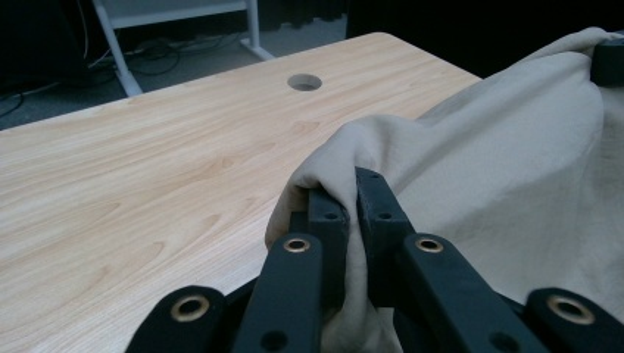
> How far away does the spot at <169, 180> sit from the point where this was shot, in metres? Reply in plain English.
From the lens, the spot at <169, 180> is about 0.312 metres away.
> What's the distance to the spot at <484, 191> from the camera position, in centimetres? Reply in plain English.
The spot at <484, 191> sits 11.8 centimetres from the camera.
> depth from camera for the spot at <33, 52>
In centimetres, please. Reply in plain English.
The camera sees the spot at <33, 52> at a depth of 124.9 centimetres.
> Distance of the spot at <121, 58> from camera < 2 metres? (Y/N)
Y
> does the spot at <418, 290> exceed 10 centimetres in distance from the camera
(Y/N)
N
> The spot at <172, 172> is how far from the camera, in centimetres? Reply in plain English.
The range from the camera to the spot at <172, 172> is 31.9 centimetres.
